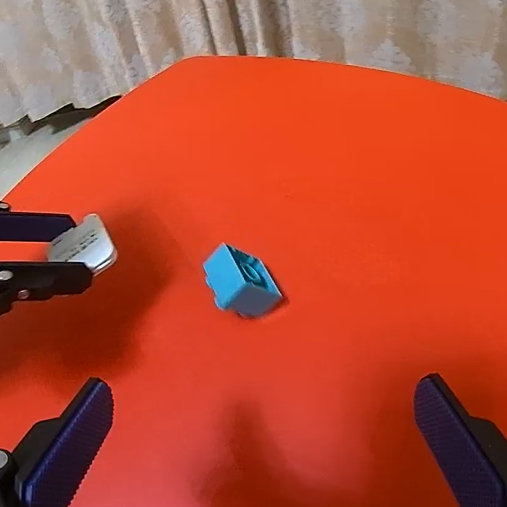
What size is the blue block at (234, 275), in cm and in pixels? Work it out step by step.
True span ≈ 4.3 cm
Edges: (219, 247), (258, 316)
Span in pixels = √((258 - 219)² + (316 - 247)²) = 79 px
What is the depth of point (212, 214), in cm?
27.0
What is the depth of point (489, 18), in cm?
70.6
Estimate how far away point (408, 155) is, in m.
0.278
